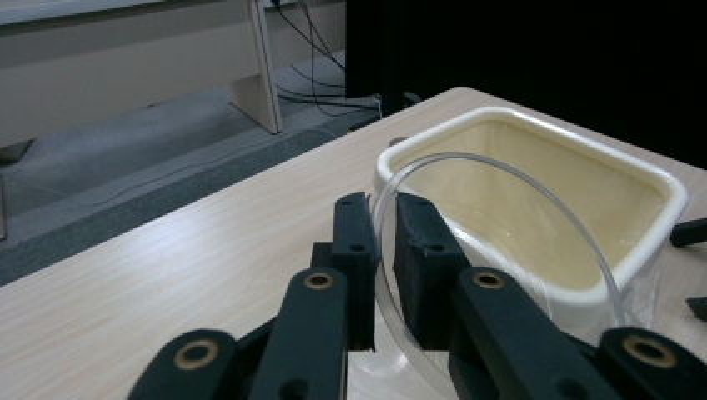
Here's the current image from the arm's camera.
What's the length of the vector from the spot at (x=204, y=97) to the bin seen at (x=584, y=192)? The distance is about 2.33 m.
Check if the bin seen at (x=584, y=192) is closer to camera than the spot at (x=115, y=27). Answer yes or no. yes
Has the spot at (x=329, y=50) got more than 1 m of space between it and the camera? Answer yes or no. yes
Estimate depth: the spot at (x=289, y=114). Around 2.02 m.
